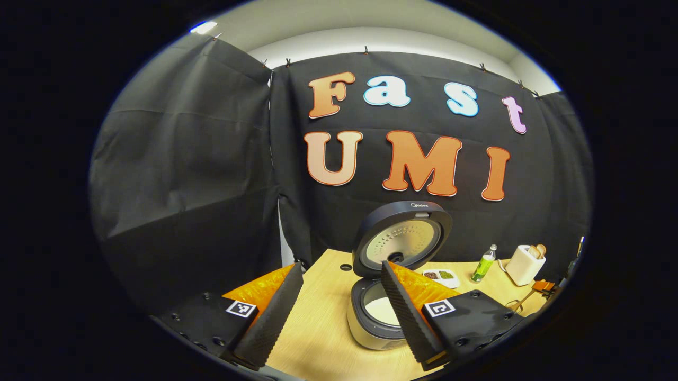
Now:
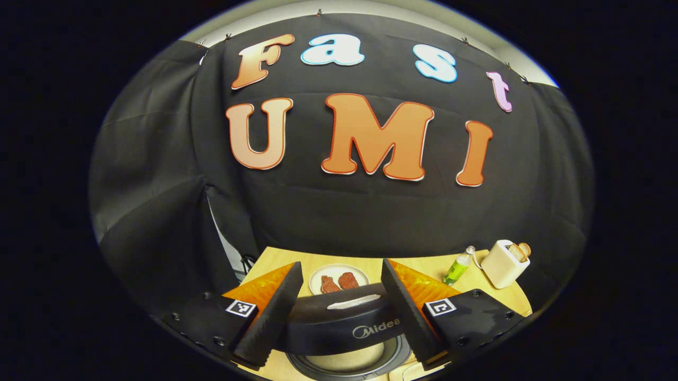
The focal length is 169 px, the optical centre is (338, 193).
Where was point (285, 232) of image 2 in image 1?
[344, 238]
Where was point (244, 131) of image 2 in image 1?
[321, 154]
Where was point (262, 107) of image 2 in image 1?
[338, 136]
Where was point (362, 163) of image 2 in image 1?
[412, 183]
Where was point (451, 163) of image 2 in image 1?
[477, 182]
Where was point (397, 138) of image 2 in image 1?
[436, 164]
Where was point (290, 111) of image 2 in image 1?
[360, 142]
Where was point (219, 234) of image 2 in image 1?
[281, 238]
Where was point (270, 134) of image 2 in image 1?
[344, 159]
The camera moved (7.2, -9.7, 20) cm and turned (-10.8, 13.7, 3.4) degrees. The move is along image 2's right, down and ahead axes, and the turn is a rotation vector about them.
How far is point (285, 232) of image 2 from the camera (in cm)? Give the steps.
In image 1: (344, 238)
Lens distortion: too large to triangulate
Estimated depth ≈ 76.9 cm
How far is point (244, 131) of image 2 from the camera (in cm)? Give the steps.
In image 1: (321, 154)
Lens distortion: too large to triangulate
Estimated depth ≈ 57.3 cm
